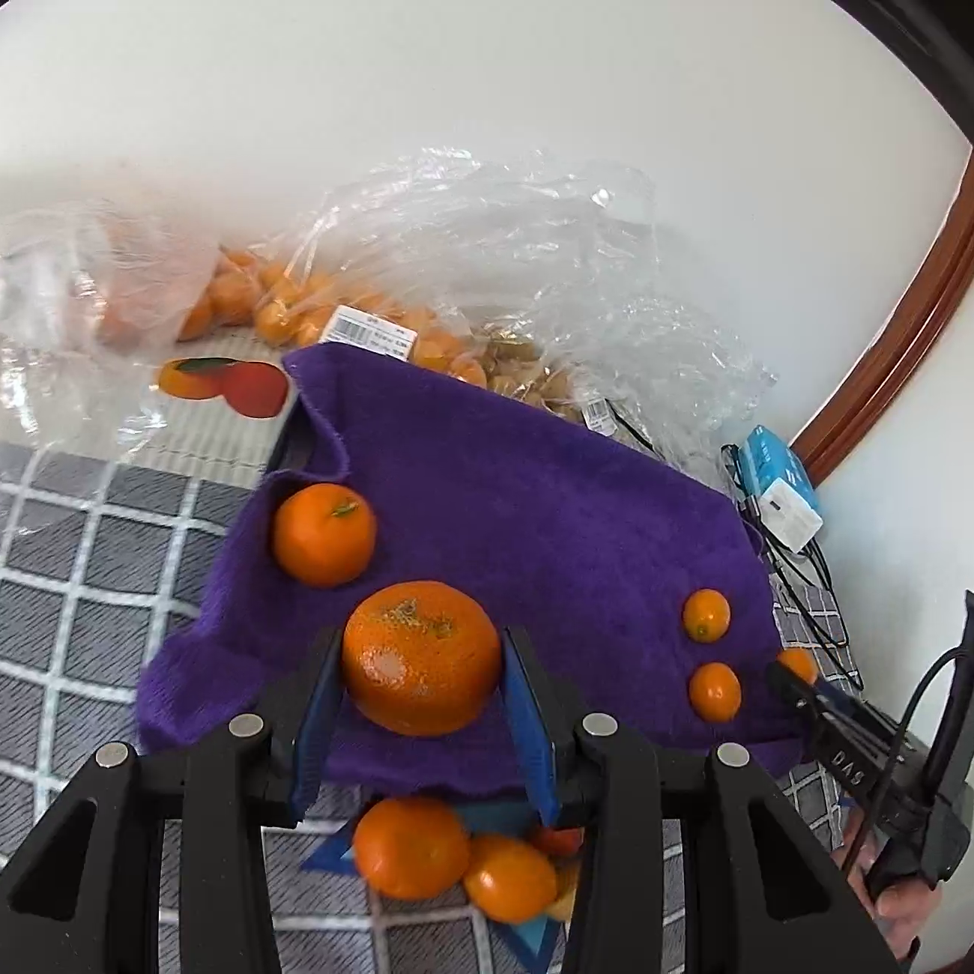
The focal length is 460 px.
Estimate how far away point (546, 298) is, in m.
0.323
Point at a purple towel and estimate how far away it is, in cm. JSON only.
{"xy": [576, 539], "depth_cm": 26.3}
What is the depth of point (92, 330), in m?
0.175
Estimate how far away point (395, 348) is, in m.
0.278
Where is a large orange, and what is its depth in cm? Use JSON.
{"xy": [422, 661], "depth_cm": 9.9}
